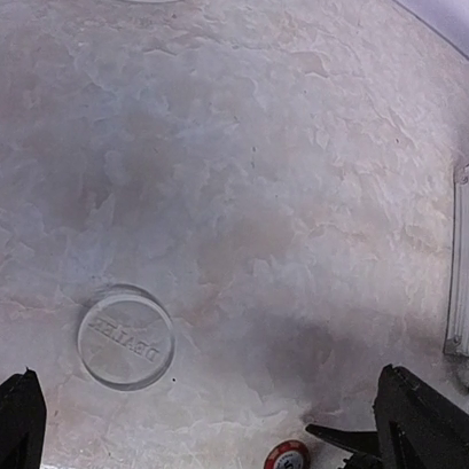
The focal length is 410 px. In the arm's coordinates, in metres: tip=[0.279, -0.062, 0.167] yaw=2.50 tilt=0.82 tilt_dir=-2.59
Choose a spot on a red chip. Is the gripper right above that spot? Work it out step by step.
Red chip: at (289, 455)
Going straight down, the gripper lands at: (114, 350)
Gap right in the picture: about 0.127 m
Gap up in the picture: about -0.091 m
Picture right, in the arm's axes = (cos(yaw), sin(yaw)) = (cos(2.50), sin(2.50)) = (-0.801, 0.598)
Picture up, in the arm's axes = (-sin(yaw), cos(yaw)) = (-0.598, -0.801)
Move = gap right * picture right + gap up * picture up = 0.127 * (-0.801, 0.598) + (-0.091) * (-0.598, -0.801) = (-0.047, 0.149) m
New position = tip + move = (0.279, -0.062) + (-0.047, 0.149) = (0.232, 0.087) m
Length of the move = sqrt((-0.047)^2 + 0.149^2) = 0.156 m
Lined up (within 0.02 m)? 0.156 >= 0.02, so no
